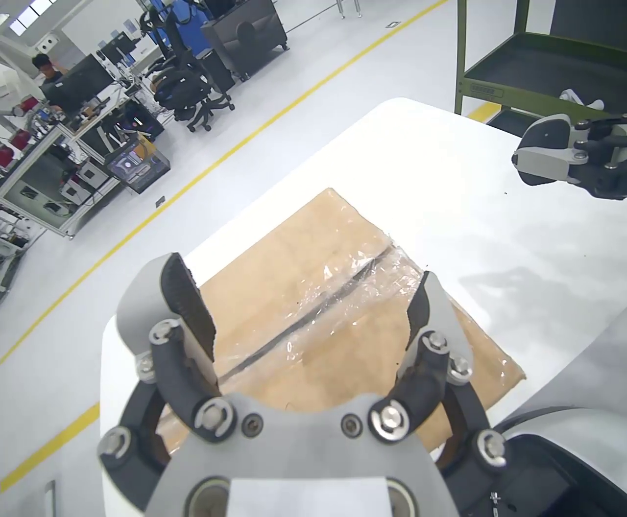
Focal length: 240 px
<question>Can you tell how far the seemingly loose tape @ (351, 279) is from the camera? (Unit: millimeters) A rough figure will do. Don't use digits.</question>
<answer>two hundred twelve millimetres</answer>
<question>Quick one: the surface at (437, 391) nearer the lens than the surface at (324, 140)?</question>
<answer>yes</answer>
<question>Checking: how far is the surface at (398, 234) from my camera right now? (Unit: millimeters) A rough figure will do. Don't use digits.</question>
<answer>four hundred one millimetres</answer>
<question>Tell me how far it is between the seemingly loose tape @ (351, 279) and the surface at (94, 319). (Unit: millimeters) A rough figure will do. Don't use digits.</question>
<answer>two thousand two hundred ninety-four millimetres</answer>
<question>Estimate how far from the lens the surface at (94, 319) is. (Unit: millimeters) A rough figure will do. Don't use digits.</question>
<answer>one thousand seven hundred twenty-one millimetres</answer>
